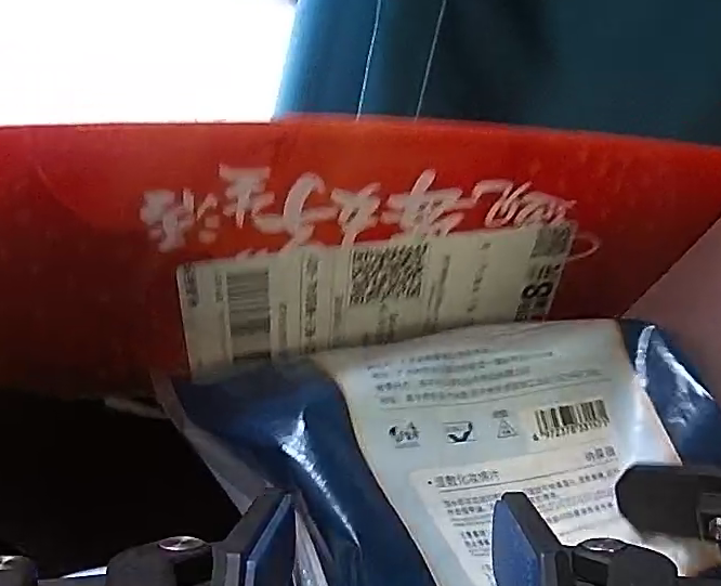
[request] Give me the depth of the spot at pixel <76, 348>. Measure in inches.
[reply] 9.8 in
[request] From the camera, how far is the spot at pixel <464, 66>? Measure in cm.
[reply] 38.0 cm
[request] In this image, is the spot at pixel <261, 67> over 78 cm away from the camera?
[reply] yes
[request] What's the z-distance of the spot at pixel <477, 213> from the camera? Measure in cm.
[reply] 24.9 cm
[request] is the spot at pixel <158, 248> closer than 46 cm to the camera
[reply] yes
